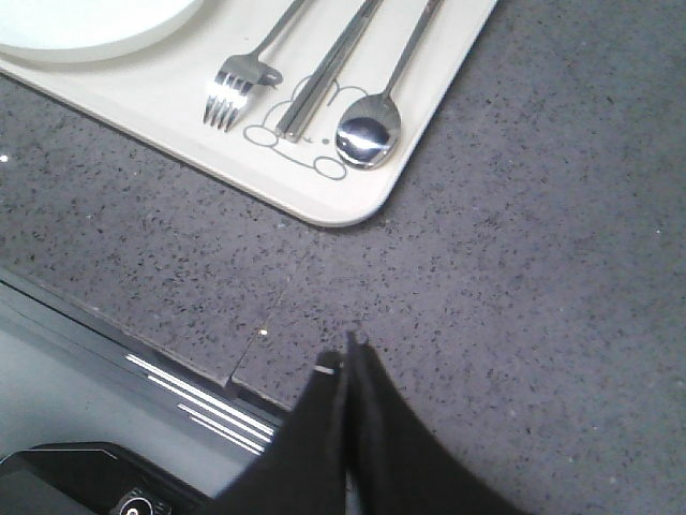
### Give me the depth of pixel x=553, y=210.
Approximately 0.310 meters

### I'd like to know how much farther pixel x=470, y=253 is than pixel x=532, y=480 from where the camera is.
Approximately 0.051 meters

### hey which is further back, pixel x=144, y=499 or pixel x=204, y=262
Pixel x=144, y=499

